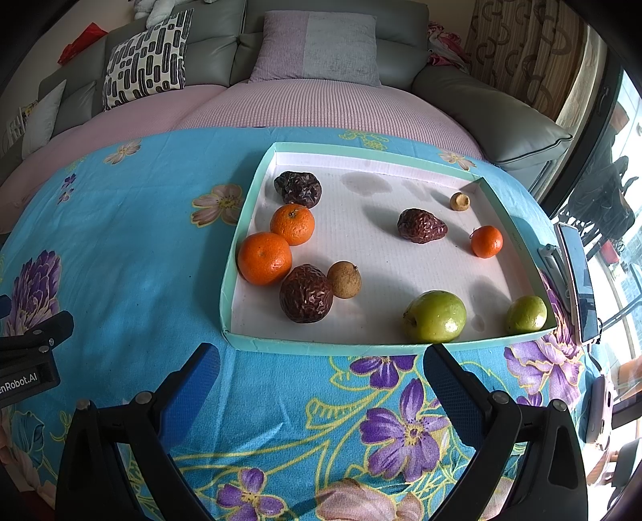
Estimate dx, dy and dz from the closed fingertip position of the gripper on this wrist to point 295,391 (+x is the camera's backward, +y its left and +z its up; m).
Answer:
(-0.016, 0.016, -0.038)

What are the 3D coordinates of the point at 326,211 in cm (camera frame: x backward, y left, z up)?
(-23.6, -0.7, 6.3)

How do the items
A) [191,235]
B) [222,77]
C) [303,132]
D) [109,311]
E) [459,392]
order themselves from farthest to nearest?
[222,77], [303,132], [191,235], [109,311], [459,392]

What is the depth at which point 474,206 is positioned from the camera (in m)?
0.278

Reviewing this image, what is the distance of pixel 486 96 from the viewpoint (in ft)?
1.410

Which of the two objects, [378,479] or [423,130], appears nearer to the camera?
[378,479]

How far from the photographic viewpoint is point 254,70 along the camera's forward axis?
550 millimetres

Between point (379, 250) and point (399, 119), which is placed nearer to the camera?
point (379, 250)

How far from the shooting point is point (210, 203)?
0.783ft

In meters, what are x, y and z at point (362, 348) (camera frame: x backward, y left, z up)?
(-0.137, -0.025, -0.043)

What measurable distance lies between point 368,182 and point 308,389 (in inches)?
9.16

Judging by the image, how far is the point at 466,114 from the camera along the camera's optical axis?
1.588ft

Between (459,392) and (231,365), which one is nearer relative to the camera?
(459,392)

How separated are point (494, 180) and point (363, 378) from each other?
42.0 centimetres

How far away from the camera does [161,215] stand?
0.734 feet

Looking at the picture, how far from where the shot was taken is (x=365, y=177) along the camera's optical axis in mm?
278

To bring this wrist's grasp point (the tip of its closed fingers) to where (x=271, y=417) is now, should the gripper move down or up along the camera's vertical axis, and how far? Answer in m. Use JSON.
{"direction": "down", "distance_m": 0.052}

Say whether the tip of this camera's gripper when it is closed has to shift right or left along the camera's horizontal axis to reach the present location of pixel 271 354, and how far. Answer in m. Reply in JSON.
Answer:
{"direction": "left", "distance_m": 0.034}

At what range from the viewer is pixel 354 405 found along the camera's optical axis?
143 mm

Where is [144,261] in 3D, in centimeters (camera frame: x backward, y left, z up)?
(-18.8, 16.4, 1.4)

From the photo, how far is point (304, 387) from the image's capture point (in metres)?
0.148

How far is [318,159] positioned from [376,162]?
0.072 metres

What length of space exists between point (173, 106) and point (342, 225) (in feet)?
2.213

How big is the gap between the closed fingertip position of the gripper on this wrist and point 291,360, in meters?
0.040

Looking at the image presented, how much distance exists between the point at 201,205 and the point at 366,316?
0.203m

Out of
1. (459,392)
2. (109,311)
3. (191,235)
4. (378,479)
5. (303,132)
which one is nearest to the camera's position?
(459,392)

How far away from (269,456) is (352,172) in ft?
0.975
